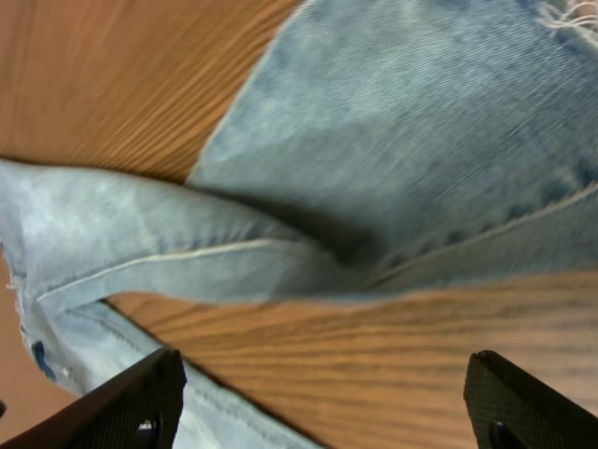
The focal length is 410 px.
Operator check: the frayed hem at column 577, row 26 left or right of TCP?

right

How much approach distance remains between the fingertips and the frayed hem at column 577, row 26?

37 millimeters

